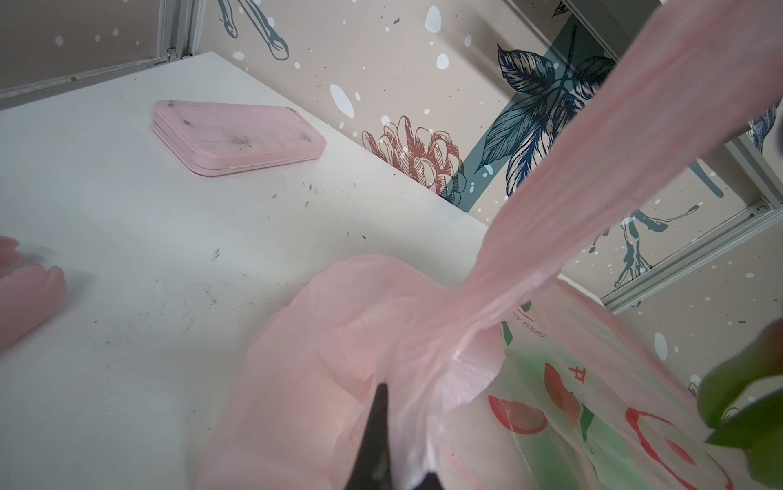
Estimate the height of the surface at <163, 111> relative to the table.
~2.8 centimeters
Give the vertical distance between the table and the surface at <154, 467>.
~0.0 centimeters
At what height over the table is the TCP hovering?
~13.7 centimeters
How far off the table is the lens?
~22.2 centimeters
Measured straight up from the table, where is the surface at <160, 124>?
~1.7 centimeters
